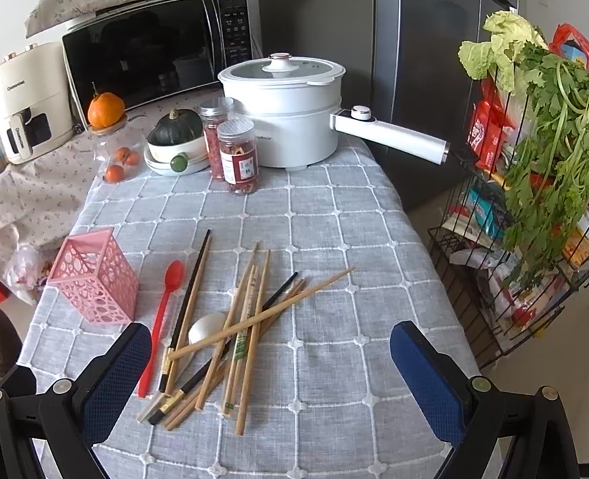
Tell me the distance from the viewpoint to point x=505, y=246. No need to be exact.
Roughly 10 inches.
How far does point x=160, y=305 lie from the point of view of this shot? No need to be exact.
Roughly 12 inches.
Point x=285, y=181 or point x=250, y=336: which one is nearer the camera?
Point x=250, y=336.
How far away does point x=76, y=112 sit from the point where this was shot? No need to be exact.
Roughly 21 inches.
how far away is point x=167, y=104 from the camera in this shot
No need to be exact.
Roughly 24 inches.
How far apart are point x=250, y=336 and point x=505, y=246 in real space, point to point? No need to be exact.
Roughly 12 inches.
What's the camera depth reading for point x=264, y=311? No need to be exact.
Roughly 13 inches.
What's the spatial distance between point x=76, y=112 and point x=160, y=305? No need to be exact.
Roughly 24 inches.
